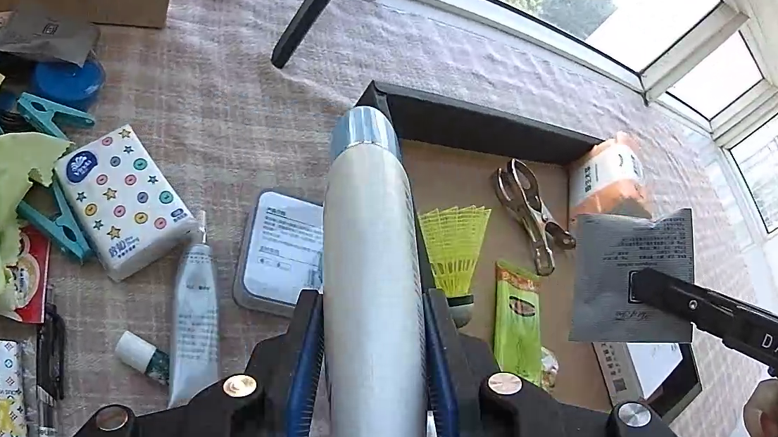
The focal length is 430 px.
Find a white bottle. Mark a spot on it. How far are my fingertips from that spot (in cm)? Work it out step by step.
Where the fingertips would meet: pixel (372, 300), depth ≈ 13.1 cm
White bottle: pixel (373, 309), depth ≈ 10.3 cm
Forward = object depth - fingertip depth = 10.3 - 13.1 = -2.8 cm
Right of the fingertips ≈ 0.0 cm
Down from the fingertips ≈ -0.5 cm
Distance = sqrt(forward^2 + right^2 + down^2) = sqrt((-2.8)^2 + 0.0^2 + (-0.5)^2) = 2.8 cm
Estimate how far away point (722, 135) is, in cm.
117.8
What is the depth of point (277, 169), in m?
0.286
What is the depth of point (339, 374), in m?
0.096
